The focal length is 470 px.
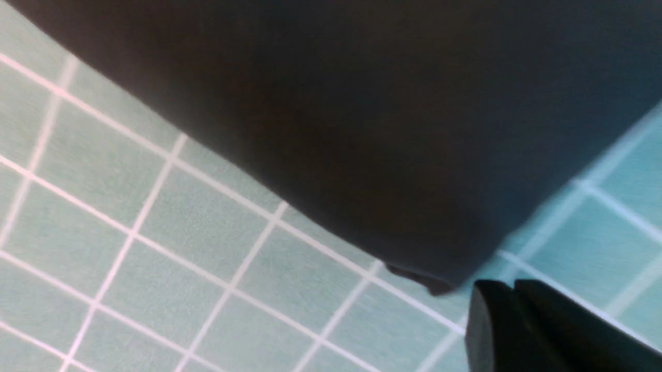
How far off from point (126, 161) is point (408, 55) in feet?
0.374

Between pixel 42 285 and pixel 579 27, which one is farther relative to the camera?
pixel 42 285

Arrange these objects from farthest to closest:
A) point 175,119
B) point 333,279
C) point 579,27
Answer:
point 333,279, point 175,119, point 579,27

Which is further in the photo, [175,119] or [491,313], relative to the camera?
[175,119]

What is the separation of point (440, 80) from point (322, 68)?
41 millimetres

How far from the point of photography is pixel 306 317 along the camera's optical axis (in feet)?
0.674

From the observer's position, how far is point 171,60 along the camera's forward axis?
0.165m

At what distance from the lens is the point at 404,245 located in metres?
0.188

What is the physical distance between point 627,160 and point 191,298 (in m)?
0.182

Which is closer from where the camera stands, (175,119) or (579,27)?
(579,27)

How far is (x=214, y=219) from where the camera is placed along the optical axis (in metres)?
0.191

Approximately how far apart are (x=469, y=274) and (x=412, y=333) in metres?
0.038

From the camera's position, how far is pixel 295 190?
0.182m

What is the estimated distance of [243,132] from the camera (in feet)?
0.572

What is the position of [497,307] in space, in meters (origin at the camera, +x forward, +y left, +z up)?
(0.094, -0.031, -0.022)

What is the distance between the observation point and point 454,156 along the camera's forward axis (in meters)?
0.171

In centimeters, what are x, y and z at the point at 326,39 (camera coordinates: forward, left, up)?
(15.7, 0.5, 5.2)

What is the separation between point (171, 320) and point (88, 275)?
0.132 feet

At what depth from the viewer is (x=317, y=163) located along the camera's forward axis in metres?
0.177

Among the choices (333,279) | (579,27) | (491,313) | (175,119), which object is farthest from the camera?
(333,279)

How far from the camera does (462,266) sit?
0.623ft

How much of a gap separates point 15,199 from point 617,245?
0.242 m

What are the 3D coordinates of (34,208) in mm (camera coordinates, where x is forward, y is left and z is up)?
(194, 126, -6)
